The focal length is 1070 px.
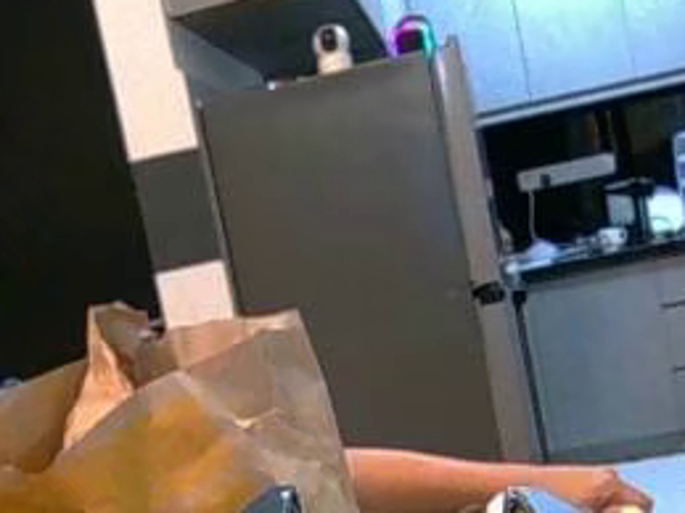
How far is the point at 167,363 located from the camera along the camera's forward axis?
1.925 ft

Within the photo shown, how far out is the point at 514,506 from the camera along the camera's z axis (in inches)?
4.29

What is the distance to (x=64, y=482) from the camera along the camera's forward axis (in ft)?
1.390

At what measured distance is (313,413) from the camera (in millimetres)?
560

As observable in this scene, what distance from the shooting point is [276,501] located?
0.101 meters

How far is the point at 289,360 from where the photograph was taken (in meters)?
0.565

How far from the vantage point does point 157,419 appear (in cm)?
46.3

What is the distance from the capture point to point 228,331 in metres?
0.597

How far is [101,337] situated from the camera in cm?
58.9
